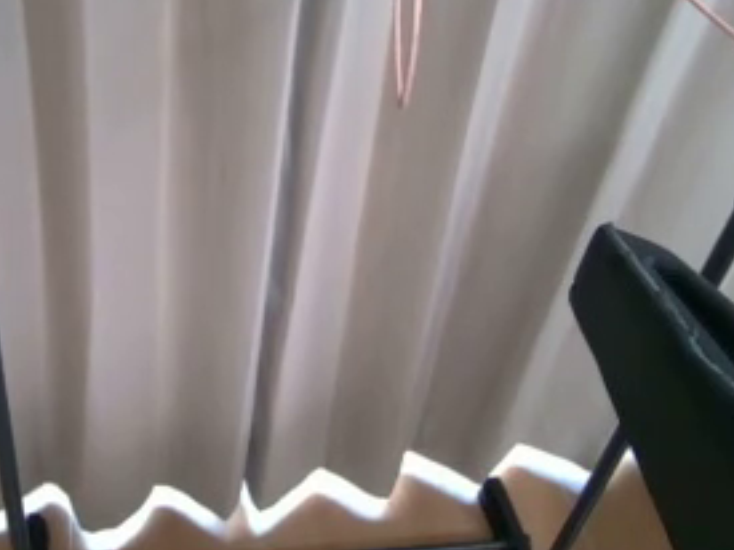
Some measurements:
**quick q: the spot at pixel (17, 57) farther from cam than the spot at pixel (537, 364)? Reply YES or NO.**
NO

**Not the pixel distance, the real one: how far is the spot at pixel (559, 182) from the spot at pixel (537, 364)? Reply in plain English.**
Around 0.32 m.

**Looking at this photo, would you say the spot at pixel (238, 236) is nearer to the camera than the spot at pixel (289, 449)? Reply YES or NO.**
YES

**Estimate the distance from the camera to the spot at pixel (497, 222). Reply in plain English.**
Somewhere near 1.21 m.

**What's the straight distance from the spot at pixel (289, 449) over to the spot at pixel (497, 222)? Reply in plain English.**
That's roughly 0.47 m.

